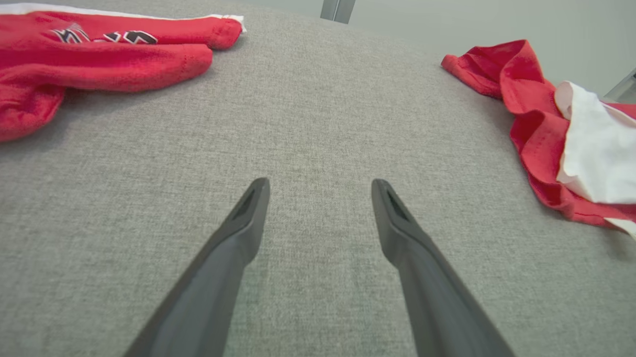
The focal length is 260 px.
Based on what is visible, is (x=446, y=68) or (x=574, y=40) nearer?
(x=446, y=68)

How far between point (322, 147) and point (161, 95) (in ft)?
0.356

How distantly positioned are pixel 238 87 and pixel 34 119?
0.111 meters

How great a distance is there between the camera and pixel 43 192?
108mm

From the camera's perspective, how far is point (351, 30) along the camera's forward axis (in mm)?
309

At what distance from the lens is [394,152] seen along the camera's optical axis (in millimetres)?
175

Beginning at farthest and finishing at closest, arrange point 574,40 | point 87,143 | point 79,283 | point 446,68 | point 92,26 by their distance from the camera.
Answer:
point 574,40 → point 446,68 → point 92,26 → point 87,143 → point 79,283

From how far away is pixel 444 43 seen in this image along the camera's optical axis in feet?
2.201

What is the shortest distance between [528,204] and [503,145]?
0.196 feet

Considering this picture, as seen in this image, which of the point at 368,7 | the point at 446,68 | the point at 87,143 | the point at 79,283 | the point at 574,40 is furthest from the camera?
the point at 574,40

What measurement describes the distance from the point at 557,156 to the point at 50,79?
1.089 feet

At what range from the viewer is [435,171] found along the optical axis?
17.3 cm

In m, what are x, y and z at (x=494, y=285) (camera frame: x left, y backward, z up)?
(-0.096, -0.137, -0.058)

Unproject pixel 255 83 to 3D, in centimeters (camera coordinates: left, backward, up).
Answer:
(4.6, -18.6, 7.1)

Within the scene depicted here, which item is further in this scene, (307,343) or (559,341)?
(559,341)

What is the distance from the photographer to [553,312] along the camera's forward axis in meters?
0.137

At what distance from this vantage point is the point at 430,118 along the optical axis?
21.0 cm

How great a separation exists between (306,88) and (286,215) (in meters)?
0.112

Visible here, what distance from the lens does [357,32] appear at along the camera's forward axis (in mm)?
312

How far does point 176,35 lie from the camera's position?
0.560 ft

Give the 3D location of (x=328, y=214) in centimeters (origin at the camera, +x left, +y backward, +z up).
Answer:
(-0.6, -13.6, -1.9)

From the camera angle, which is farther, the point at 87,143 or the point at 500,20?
the point at 500,20

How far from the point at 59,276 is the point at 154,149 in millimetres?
69
